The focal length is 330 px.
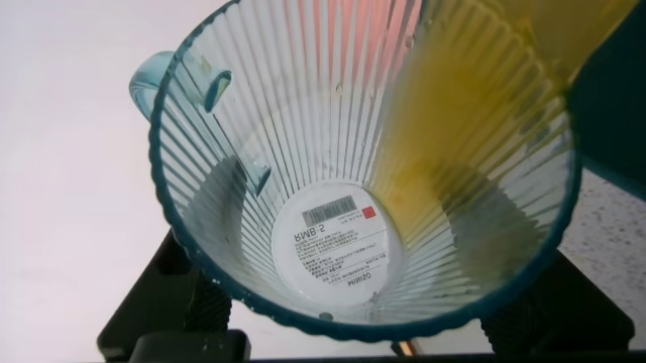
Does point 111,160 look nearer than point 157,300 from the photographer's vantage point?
No

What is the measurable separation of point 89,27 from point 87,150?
108 mm

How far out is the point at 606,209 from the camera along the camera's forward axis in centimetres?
20.0

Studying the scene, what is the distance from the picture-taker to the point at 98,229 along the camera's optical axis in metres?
0.28

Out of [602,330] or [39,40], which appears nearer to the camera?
[602,330]

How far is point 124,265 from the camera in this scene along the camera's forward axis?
277 mm

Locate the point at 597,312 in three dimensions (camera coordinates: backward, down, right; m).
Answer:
(-0.067, 0.027, 0.058)

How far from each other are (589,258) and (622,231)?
0.130 ft

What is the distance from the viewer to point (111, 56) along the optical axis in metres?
0.28

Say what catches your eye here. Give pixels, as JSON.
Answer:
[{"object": "cup", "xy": [303, 131]}]

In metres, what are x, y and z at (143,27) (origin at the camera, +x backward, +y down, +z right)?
(-0.286, -0.135, -0.153)

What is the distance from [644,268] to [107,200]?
387mm

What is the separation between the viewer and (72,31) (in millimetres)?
282

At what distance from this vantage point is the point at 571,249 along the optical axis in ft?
0.79

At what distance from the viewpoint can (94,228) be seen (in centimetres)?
27.7

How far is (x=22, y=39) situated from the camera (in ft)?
0.91

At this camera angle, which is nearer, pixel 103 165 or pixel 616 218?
pixel 616 218

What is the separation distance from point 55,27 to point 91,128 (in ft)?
0.31
